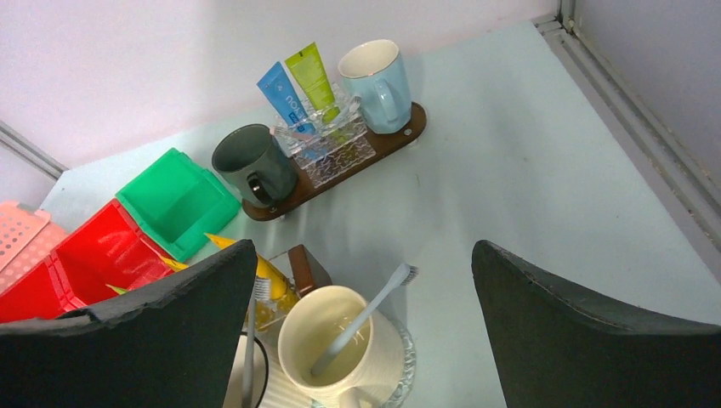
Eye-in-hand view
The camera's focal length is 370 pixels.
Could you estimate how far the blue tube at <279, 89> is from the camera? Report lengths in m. Approx. 0.459 m
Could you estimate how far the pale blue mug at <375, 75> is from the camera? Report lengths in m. Approx. 0.443 m
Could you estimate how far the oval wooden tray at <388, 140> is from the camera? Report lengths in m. Approx. 0.527 m
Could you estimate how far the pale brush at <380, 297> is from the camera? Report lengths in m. Approx. 0.290 m
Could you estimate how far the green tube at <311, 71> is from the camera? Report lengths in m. Approx. 0.468 m
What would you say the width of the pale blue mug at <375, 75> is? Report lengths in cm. Approx. 7.6 cm
